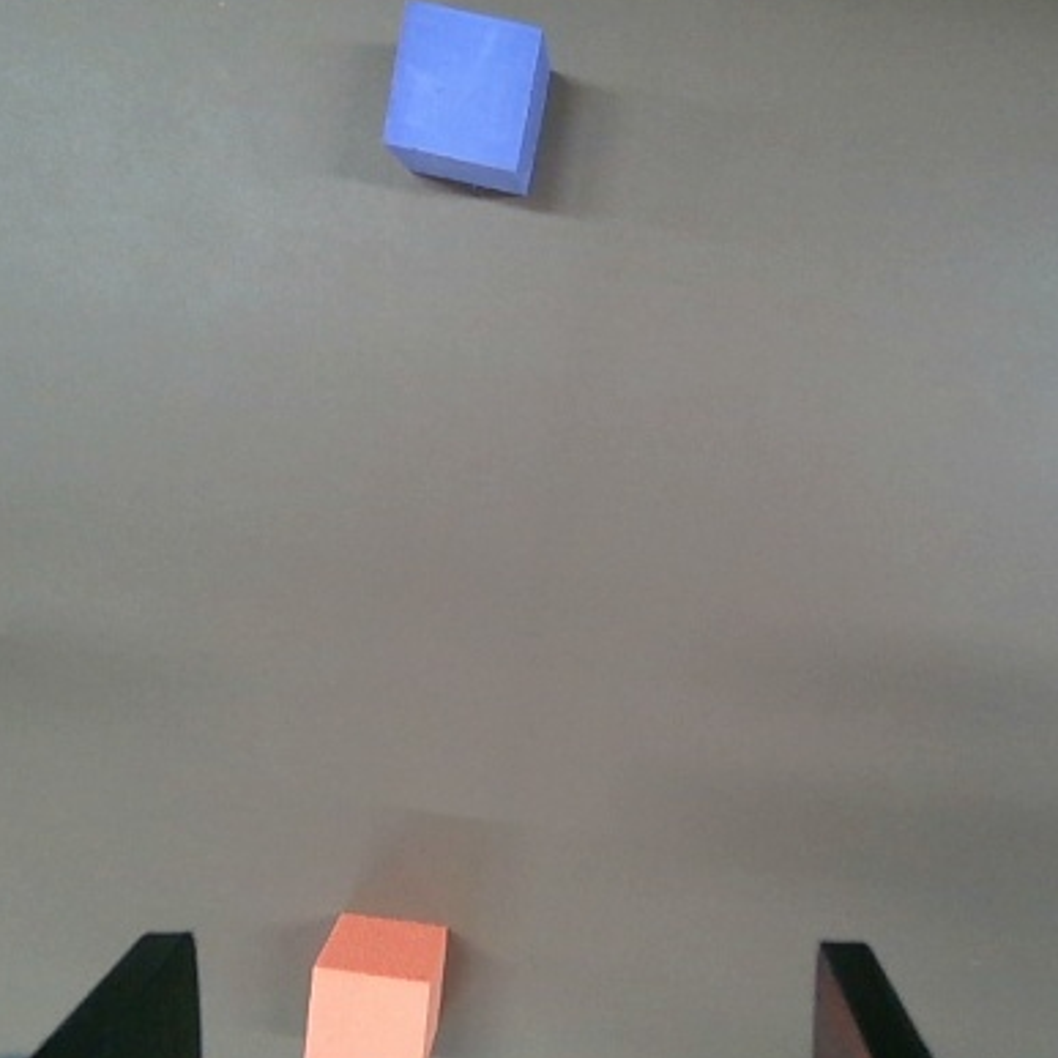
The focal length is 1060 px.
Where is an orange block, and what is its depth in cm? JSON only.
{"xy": [381, 966], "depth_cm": 53.9}
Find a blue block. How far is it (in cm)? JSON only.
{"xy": [474, 72], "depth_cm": 44.9}
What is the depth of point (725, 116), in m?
0.508
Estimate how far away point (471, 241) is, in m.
0.520
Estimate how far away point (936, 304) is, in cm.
52.1
